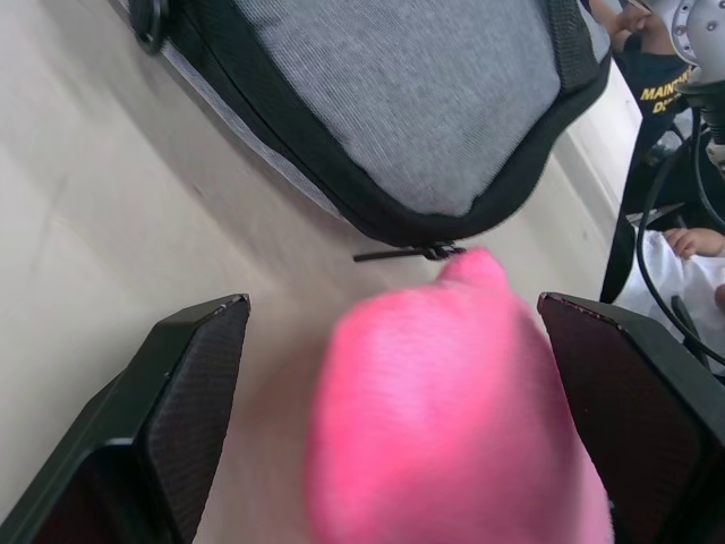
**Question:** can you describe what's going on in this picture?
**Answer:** a gripper's two dark jaws are on either side of a fuzzy bright pink object, over a pale surface. just past it is a grey fabric bag with black trim and a zipper. off to the right you can see parts of people, some cables and a bit of white machinery.

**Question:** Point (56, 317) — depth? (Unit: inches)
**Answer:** It's roughly 4 inches from the lens.

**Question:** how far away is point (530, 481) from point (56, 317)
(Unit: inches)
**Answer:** approx 4 inches

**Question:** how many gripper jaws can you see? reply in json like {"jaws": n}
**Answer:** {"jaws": 2}

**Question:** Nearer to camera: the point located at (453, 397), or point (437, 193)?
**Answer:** The point located at (453, 397) is in front.

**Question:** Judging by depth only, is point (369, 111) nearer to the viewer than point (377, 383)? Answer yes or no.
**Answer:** no

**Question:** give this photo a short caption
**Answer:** gripper around a fuzzy pink object beside a grey bag

